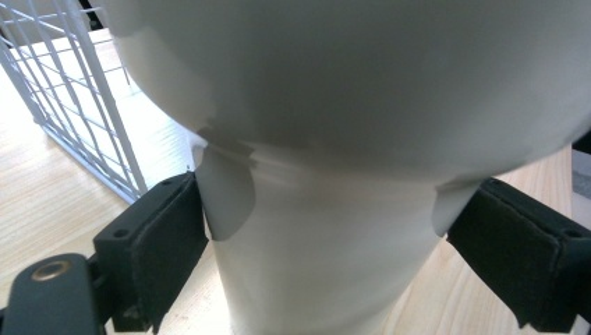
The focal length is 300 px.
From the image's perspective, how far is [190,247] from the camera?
0.083 meters

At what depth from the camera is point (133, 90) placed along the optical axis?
0.315m

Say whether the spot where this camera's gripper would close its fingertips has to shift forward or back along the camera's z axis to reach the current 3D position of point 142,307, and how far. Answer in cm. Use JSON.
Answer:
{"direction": "back", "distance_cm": 4.8}

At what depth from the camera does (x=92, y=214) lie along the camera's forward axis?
0.666 feet

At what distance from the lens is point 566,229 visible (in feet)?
0.210

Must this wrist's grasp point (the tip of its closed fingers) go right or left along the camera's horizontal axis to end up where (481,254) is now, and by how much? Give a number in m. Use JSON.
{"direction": "right", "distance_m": 0.040}

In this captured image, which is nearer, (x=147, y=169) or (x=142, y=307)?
(x=142, y=307)

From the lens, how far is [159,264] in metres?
0.070

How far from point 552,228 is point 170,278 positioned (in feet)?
0.288

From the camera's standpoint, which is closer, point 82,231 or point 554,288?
point 554,288

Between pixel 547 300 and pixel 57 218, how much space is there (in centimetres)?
25.0

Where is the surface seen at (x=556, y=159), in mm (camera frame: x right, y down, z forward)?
(244, -7, 280)

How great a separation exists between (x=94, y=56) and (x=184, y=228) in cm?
10.3

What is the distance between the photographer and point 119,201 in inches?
8.37

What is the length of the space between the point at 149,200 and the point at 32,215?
0.612 feet

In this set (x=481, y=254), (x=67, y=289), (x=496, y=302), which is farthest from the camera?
(x=496, y=302)

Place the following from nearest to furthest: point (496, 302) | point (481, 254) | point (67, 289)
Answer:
point (67, 289), point (481, 254), point (496, 302)

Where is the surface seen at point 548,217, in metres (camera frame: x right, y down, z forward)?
(0.057, 0.011, 0.068)

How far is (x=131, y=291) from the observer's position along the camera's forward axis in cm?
6.4

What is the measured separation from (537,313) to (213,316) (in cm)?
14.2

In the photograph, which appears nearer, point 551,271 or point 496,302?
point 551,271

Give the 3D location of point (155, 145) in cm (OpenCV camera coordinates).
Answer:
(-11.8, -1.8, 25.4)

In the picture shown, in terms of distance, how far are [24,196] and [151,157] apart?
0.281ft

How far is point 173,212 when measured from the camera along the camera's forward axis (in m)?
0.075

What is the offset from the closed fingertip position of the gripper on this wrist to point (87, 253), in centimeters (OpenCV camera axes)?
(-13.5, 4.4, 6.7)

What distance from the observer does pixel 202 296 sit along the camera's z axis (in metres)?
0.167

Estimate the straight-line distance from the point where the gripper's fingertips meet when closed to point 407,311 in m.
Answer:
0.105
